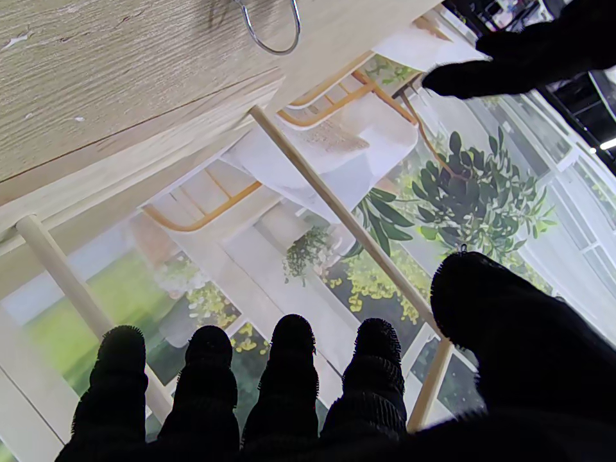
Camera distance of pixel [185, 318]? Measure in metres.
0.475 meters.
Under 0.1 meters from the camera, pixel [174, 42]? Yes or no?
No.
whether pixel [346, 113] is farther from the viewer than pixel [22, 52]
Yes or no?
Yes.
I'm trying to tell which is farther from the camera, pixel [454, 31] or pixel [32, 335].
Pixel [454, 31].
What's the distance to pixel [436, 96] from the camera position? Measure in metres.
0.750 meters.
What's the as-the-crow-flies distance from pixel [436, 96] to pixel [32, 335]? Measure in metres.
0.808 meters.
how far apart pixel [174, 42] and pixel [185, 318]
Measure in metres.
0.357 meters.
